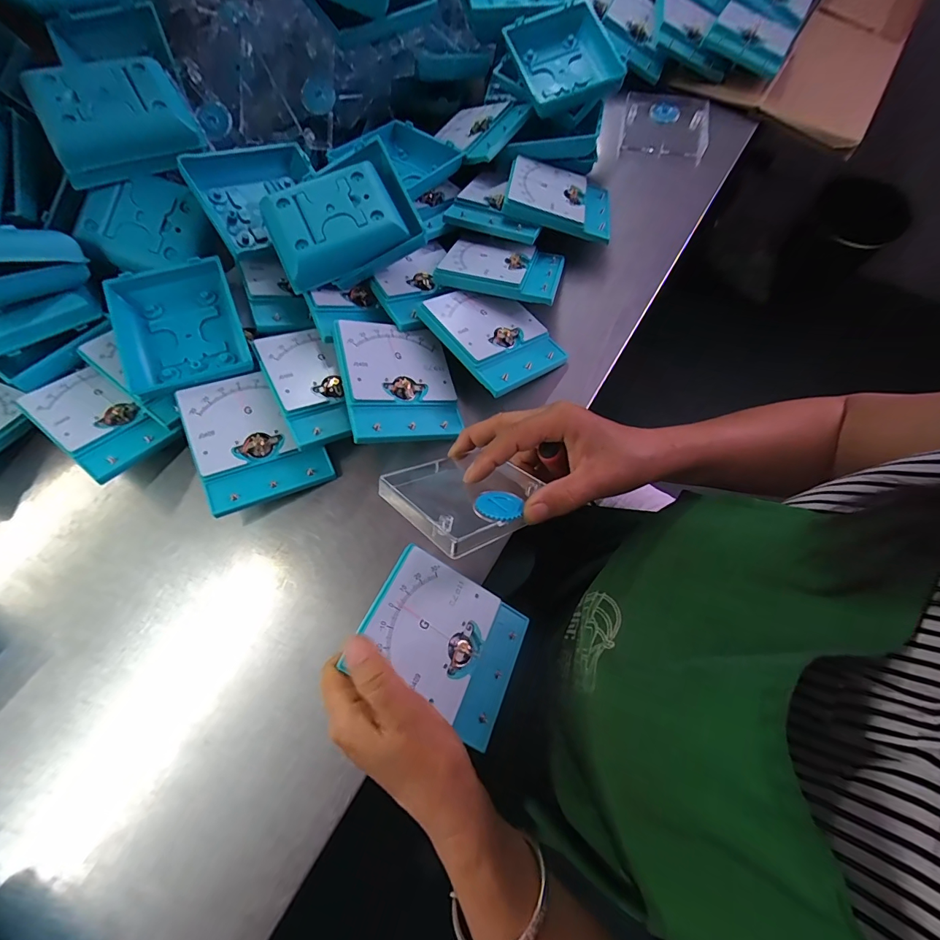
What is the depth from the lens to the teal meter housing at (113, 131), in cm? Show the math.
Edges: (44, 132), (185, 99)
True size across the view: about 12.7 cm
Size in the image = sqrt((185 - 44)^2 + (132 - 99)^2) = 145 px
Focal length: about 420 px
Depth = focal length * true size / size in the image = 420 * 12.7 / 145 = 36.8 cm
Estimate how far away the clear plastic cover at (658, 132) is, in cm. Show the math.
Edges: (622, 121), (709, 133)
True size across the view: about 10.8 cm
Size in the image = sqrt((709 - 622)^2 + (133 - 121)^2) = 88 px
Depth = focal length * true size / size in the image = 420 * 10.8 / 88 = 51.5 cm
